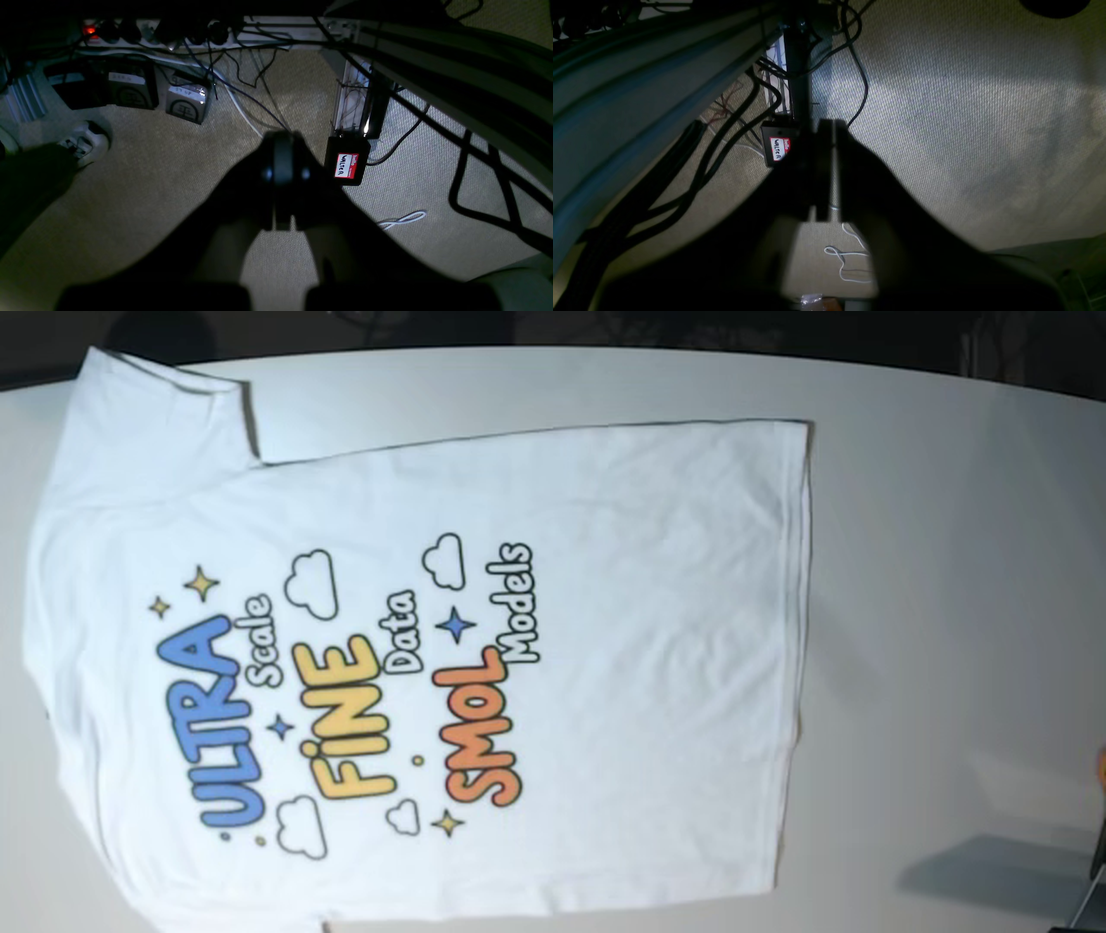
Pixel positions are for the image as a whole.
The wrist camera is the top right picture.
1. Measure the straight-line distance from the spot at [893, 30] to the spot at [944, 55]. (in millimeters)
154 millimeters.
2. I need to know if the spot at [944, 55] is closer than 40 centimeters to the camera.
No.
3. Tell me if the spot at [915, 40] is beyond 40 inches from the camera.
No.
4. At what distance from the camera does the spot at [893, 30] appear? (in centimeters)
58.9 centimeters.
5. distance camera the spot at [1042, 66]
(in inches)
24.6 inches.
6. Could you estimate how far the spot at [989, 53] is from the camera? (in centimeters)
61.1 centimeters.
